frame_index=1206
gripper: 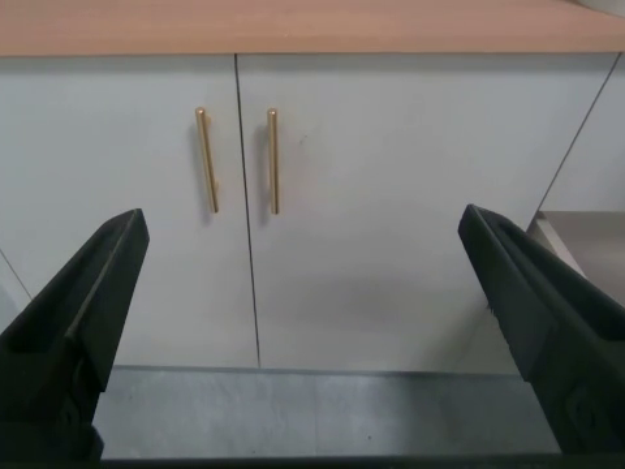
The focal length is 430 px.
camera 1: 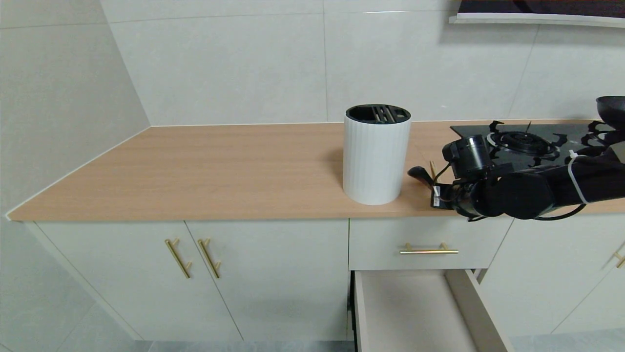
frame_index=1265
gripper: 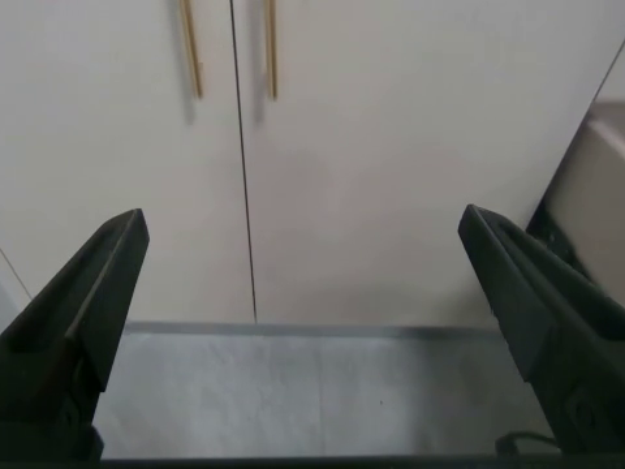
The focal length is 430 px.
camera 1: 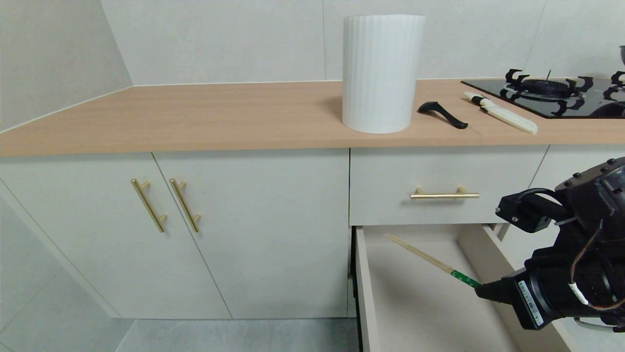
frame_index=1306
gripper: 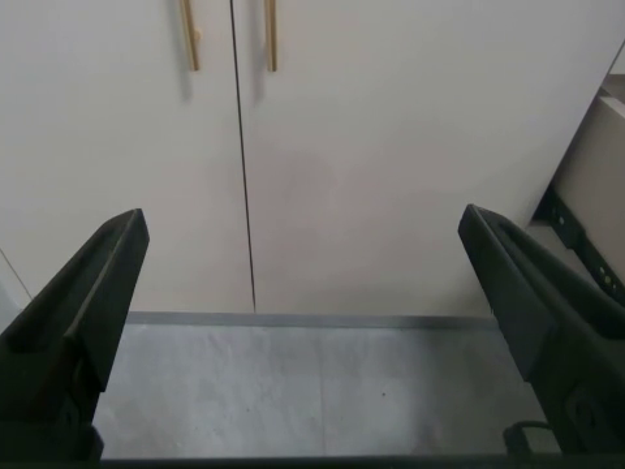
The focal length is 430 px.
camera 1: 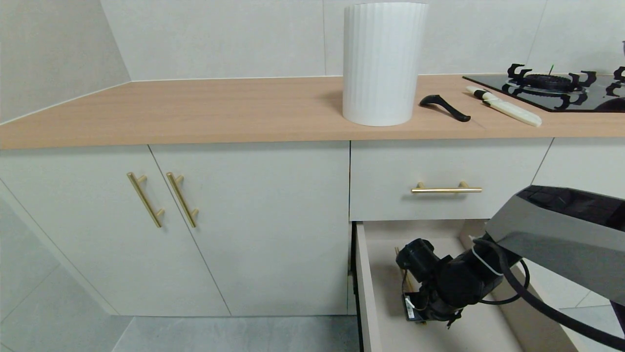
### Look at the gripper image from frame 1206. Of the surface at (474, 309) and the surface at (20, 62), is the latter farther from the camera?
no

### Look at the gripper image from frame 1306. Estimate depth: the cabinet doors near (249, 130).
0.50 m

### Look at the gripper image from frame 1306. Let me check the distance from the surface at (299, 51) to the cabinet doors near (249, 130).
0.11 m

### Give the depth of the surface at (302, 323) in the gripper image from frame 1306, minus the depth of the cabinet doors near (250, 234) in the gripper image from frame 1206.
0.24 m

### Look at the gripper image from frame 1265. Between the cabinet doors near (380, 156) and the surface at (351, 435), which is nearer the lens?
the cabinet doors near (380, 156)

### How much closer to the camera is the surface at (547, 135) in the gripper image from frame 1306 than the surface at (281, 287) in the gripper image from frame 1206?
0.17 m

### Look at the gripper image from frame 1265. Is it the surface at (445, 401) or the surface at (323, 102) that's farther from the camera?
the surface at (445, 401)

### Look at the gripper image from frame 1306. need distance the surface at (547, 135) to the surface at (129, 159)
0.52 m

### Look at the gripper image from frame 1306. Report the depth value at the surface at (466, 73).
0.47 m

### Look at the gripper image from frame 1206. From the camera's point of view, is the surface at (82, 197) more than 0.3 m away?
yes

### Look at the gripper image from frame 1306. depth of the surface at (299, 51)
0.44 m

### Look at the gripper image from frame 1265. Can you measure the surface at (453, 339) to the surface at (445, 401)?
0.14 m

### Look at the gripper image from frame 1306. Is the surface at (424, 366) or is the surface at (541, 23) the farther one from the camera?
the surface at (424, 366)

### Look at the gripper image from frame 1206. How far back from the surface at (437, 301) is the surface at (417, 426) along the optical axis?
0.18 m

